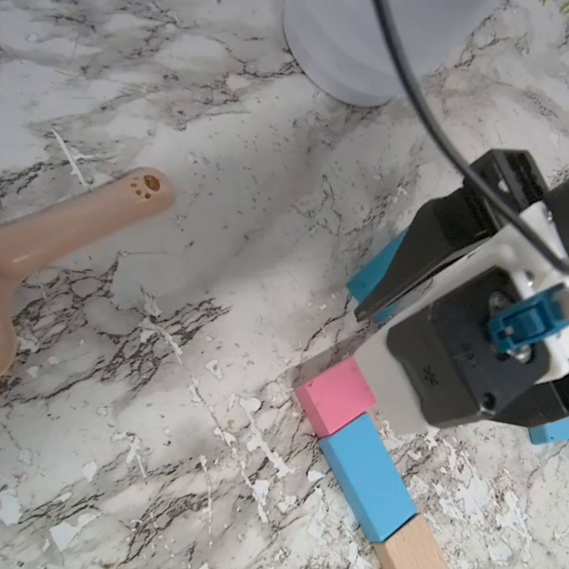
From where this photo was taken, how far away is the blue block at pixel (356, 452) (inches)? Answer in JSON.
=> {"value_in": 10.7}
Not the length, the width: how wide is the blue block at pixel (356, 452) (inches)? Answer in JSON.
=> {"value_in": 1.2}
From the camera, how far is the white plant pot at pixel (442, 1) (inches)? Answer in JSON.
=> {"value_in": 10.3}
